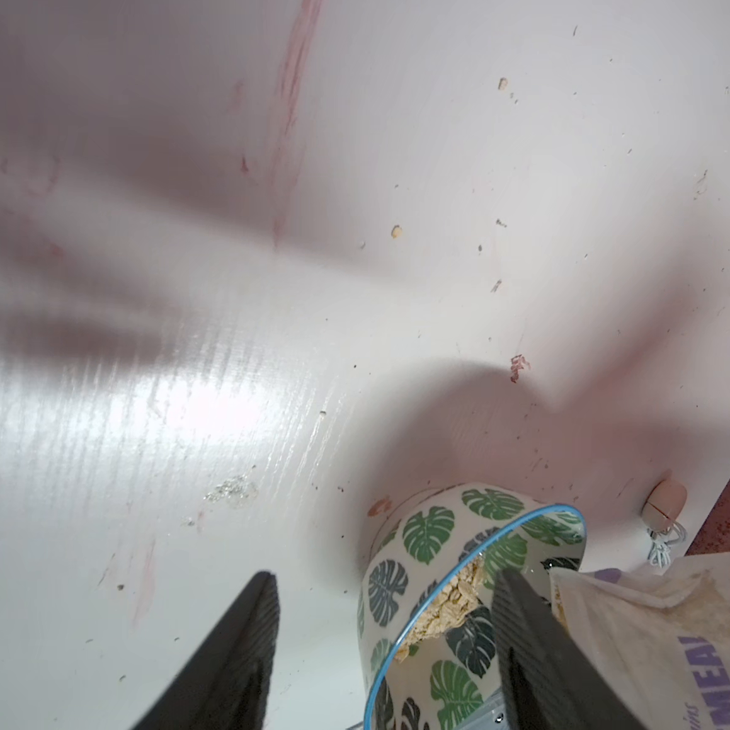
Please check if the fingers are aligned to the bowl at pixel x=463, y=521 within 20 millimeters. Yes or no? no
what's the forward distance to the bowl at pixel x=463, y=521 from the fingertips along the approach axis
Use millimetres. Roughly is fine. 53 millimeters
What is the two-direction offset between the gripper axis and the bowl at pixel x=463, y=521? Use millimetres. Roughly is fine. right 30 millimeters, down 38 millimeters
